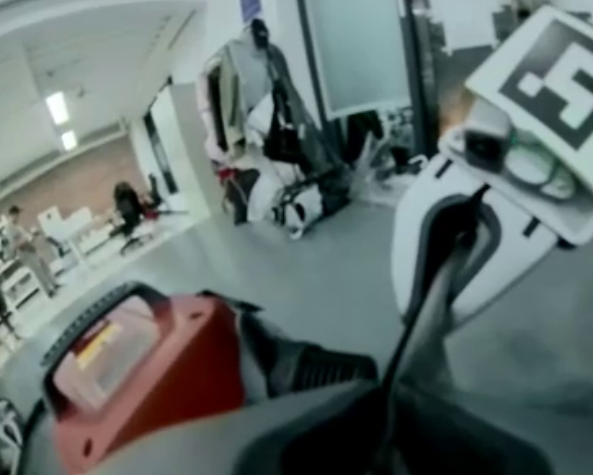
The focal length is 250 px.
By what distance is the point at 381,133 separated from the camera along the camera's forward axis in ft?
6.84

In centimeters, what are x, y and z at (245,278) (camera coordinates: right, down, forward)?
(-27.7, 21.6, 136.8)

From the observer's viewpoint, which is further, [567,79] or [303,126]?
[303,126]

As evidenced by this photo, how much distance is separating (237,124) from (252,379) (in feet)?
6.91

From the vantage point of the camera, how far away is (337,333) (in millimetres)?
766

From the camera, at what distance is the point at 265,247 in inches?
63.51

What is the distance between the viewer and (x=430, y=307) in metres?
0.12

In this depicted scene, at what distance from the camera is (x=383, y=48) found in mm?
1590

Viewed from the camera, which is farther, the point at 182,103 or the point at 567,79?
the point at 182,103

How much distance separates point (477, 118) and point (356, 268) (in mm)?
981

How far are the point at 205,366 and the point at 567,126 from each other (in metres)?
0.25

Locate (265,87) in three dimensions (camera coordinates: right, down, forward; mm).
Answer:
(-291, -1139, 1828)

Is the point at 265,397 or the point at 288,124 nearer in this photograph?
the point at 265,397

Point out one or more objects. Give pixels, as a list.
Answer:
- vacuum [146,381]

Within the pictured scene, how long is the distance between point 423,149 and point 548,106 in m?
1.82

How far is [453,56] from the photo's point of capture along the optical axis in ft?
3.96

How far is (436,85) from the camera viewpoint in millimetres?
1391

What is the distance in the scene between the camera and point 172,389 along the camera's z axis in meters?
0.14
